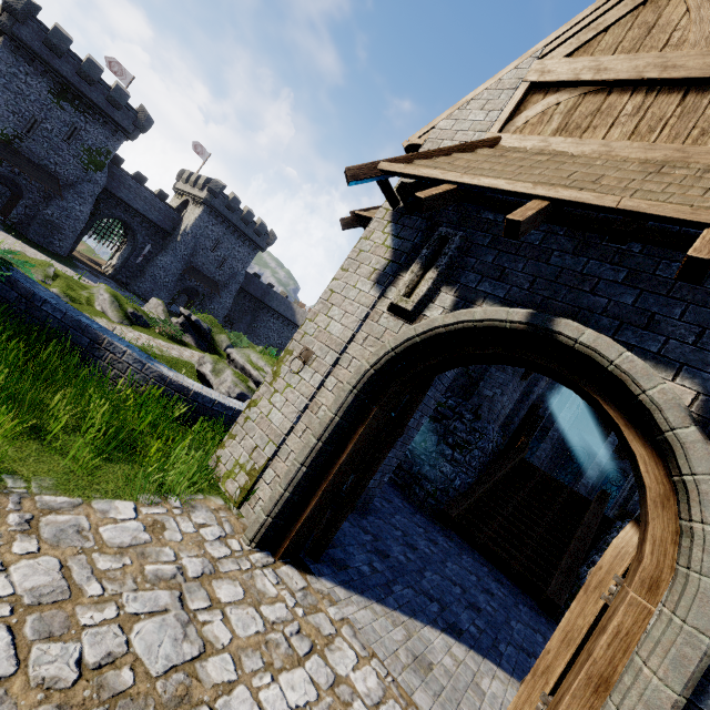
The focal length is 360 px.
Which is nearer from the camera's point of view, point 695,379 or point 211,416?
point 695,379

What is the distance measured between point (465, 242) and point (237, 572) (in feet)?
15.1

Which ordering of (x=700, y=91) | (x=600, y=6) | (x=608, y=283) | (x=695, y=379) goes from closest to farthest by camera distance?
1. (x=695, y=379)
2. (x=608, y=283)
3. (x=700, y=91)
4. (x=600, y=6)

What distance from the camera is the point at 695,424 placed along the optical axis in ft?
8.90

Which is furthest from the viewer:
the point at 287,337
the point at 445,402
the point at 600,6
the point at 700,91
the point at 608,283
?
the point at 287,337

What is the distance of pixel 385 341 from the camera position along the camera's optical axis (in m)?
4.59

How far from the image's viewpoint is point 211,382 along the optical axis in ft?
46.7

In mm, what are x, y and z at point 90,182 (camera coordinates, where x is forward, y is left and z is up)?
(36188, 26971, 17585)

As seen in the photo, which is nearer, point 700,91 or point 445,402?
point 700,91

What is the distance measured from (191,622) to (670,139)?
6590 mm

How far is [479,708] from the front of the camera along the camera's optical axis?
4.04 metres

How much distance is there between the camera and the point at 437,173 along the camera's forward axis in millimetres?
4051

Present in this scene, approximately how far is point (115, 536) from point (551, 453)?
31139mm

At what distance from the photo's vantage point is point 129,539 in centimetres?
326

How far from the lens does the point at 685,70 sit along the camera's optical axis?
3.92m

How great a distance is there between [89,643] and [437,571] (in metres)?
6.28

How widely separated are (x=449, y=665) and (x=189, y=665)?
3.45 m

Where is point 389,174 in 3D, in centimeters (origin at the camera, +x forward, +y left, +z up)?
(454, -45, 230)

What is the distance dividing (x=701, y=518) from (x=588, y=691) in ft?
5.08

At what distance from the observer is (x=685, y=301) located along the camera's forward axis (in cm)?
320

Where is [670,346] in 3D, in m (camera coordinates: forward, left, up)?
(3.13, -2.79, 0.07)

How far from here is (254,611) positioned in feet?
11.0
